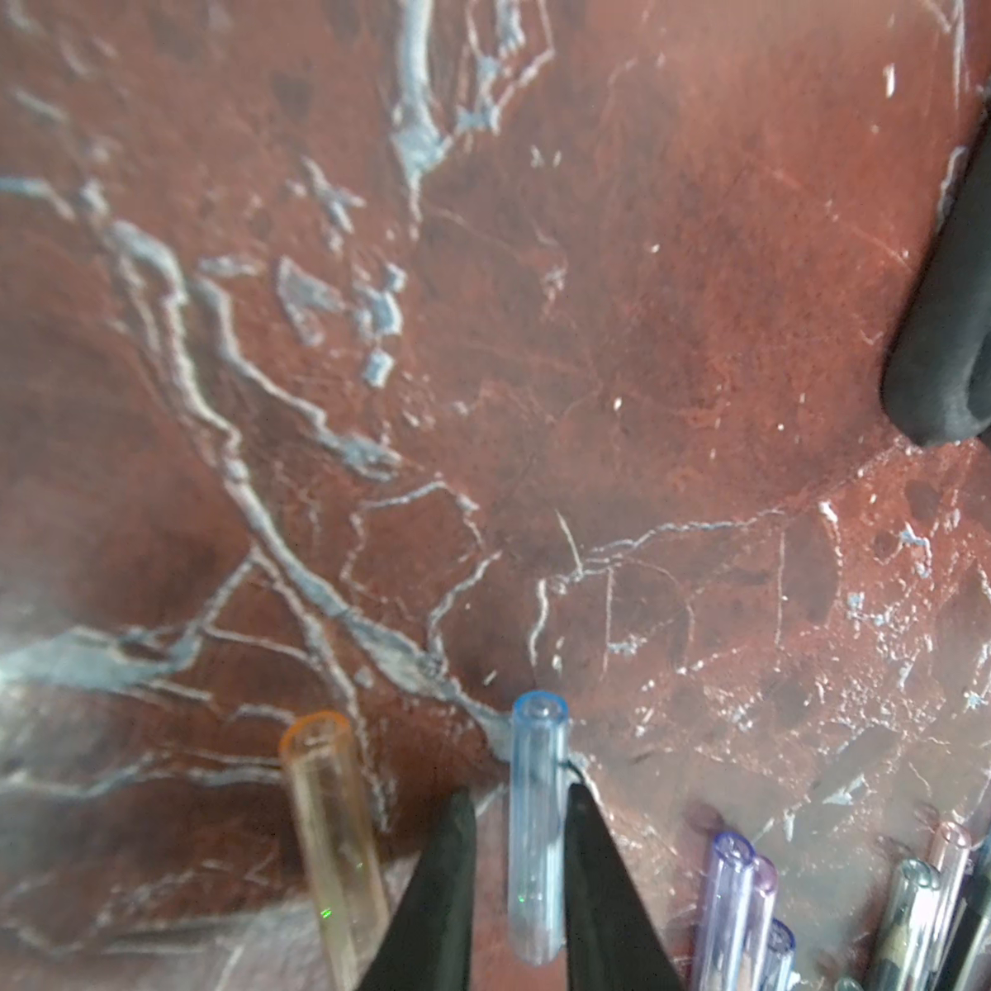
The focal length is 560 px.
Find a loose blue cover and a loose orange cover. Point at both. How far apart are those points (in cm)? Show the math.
Loose blue cover: at (538, 824), depth ≈ 9.8 cm
Loose orange cover: at (331, 824), depth ≈ 8.2 cm
Gap across the image ≈ 3.2 cm
Depth gap = 9.8 − 8.2 = 1.6 cm
Straight-line distance = √(gap across the image² + depth gap²) = √(3.2² + 1.6²) = 3.6 cm
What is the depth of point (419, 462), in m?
0.081
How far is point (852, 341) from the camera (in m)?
0.116
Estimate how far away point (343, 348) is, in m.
0.074
